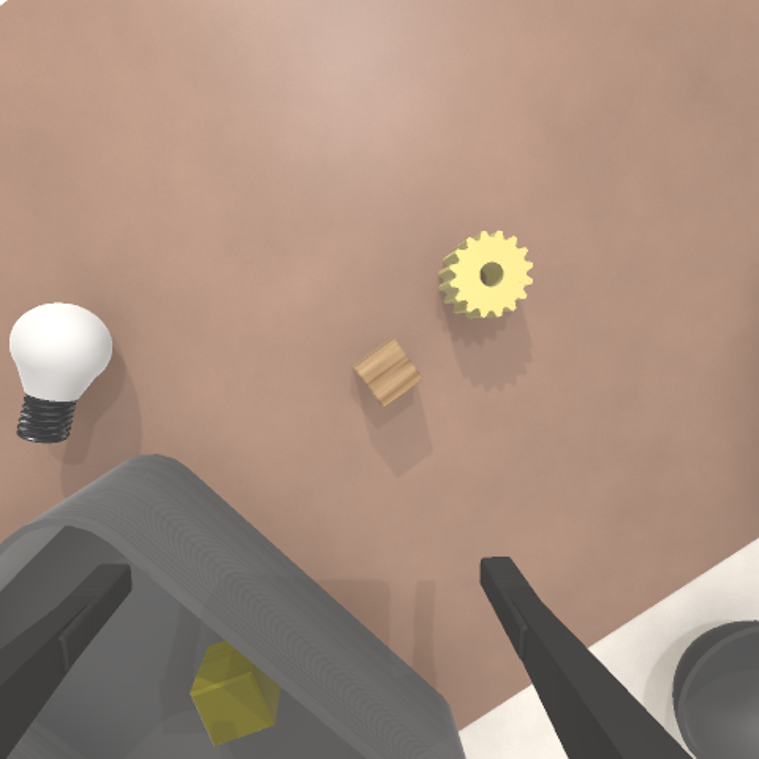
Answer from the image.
the gear side relative to gripper (left/right) - Right
lateral gap from the fingertips to the block near (388, 372) - Right: 2.7 cm
gap fingertips the bulb - 11.2 cm
tool tip to the bin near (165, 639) - 12.4 cm
the bowl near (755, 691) up/down from approach axis (gripper frame) - Down: 11.5 cm
the bowl lateral side vs the fingertips - Right
planar gripper move to the block near (233, 694) - Left: 3.4 cm, down: 7.9 cm
tip-to-point (712, 3) offset - Right: 15.9 cm, up: 19.4 cm, forward: 7.7 cm
